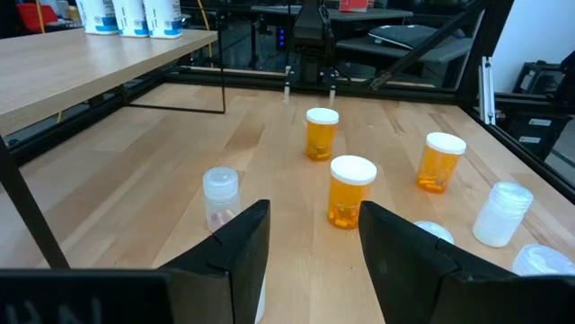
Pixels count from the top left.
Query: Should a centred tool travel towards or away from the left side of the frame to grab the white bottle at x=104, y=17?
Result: towards
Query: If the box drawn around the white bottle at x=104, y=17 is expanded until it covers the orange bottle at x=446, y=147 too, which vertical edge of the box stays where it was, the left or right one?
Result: left
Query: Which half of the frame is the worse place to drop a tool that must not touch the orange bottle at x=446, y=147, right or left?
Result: right
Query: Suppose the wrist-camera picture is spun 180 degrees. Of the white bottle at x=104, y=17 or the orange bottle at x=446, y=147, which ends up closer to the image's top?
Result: the orange bottle
